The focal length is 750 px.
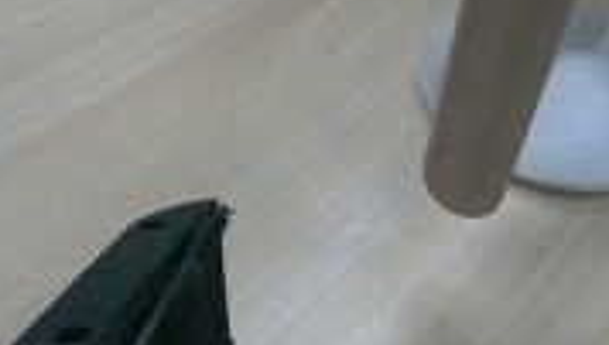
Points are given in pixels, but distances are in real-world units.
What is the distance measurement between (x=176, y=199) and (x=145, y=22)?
0.066m

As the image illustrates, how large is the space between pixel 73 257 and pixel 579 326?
0.363 ft

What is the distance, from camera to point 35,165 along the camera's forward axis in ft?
0.602

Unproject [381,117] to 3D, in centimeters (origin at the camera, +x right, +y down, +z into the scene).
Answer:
(2.1, -1.5, 19.8)

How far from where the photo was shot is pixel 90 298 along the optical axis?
0.250 ft

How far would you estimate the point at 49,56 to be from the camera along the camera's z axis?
0.209 meters

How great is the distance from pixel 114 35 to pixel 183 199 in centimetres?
6.2

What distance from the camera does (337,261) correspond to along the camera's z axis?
0.167 meters

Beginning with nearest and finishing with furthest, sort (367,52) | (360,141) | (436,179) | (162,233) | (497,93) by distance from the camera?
(162,233), (497,93), (436,179), (360,141), (367,52)

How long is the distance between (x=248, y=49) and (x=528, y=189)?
87 mm

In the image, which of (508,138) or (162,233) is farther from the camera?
(508,138)

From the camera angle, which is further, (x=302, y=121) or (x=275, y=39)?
(x=275, y=39)

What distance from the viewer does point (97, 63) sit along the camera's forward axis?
0.681 ft

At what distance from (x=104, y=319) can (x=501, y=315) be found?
0.107 m

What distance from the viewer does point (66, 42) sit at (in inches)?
8.37

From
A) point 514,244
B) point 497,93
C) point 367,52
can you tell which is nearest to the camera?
point 497,93

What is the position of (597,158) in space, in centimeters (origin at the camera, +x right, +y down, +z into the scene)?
(7.0, -0.3, 17.0)

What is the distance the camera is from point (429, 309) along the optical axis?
0.159 meters

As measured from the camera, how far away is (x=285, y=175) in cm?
18.4

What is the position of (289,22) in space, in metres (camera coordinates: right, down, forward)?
(-0.004, -0.044, 0.223)

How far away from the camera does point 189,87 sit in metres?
0.203

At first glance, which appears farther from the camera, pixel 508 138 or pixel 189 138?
pixel 189 138

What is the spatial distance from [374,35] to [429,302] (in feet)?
0.302
